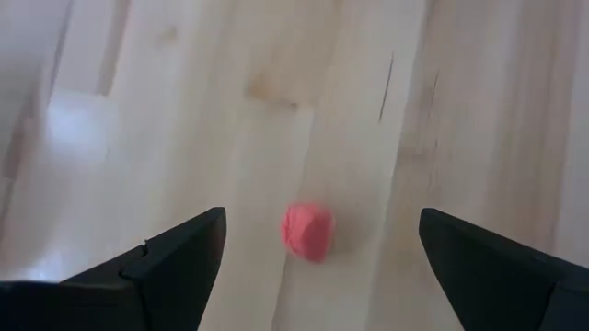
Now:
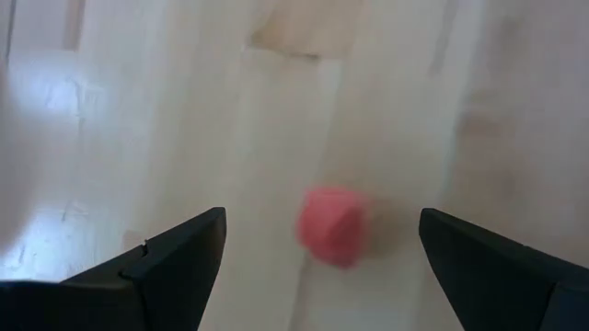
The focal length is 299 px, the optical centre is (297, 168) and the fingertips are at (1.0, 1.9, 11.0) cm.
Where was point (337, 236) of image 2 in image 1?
[311, 238]
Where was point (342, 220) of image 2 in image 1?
[314, 225]
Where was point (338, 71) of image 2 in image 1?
[312, 116]
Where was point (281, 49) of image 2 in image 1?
[269, 98]
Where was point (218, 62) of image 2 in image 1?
[221, 107]
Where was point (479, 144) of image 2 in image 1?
[414, 172]
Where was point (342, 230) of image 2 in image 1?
[314, 233]
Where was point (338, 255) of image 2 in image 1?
[312, 253]
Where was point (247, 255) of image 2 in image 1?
[239, 255]
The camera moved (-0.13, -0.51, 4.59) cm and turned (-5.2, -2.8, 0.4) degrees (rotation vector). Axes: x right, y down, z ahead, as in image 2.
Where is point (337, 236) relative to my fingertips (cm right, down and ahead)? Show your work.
Match in image 1: (311, 238)
Lens distortion: small
Without the rotation = (311, 238) rotated by (5.2, 2.8, -0.4) degrees = (326, 210)
Disparity in y = 210 − 236 = -26 px
Pixels from centre = 210 − 168 = 42 px
Depth = (focal length × move down − pixels from centre × move ahead) ÷ disparity = (299 × (-0.51) − 42 × 4.59) ÷ (-26) = (-152.49 − 192.78) ÷ (-26) = -345.27 ÷ (-26) = 13.3 cm
Right of the camera = (x − centre x) × depth ÷ focal length = (337 − 297) × 13.3 ÷ 299 = 1.8 cm
Down from the camera = (y − centre y) × depth ÷ focal length = (236 − 168) × 13.3 ÷ 299 = 3.0 cm
Offset = (right, down, depth) − fingertips = (1.8, 3.0, 13.3) − (1.0, 1.9, 11.0) = (0.8, 1.1, 2.3) cm
Is that point where the fingertips would close? no
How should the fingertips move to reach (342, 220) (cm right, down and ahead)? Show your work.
Match in image 1: (314, 225)
Lens distortion: small
Without the rotation = (314, 225) rotated by (5.2, 2.8, -0.4) degrees = (329, 197)
Disparity in y = 197 − 220 = -23 px
Pixels from centre = 197 − 168 = 29 px
Depth = (focal length × move down − pixels from centre × move ahead) ÷ disparity = (299 × (-0.51) − 29 × 4.59) ÷ (-23) = (-152.49 − 133.11) ÷ (-23) = -285.6 ÷ (-23) = 12.4 cm
Right of the camera = (x − centre x) × depth ÷ focal length = (342 − 297) × 12.4 ÷ 299 = 1.9 cm
Down from the camera = (y − centre y) × depth ÷ focal length = (220 − 168) × 12.4 ÷ 299 = 2.2 cm
Offset = (right, down, depth) − fingertips = (1.9, 2.2, 12.4) − (1.0, 1.9, 11.0) = (0.9, 0.3, 1.4) cm
Is that point where the fingertips would close? maybe
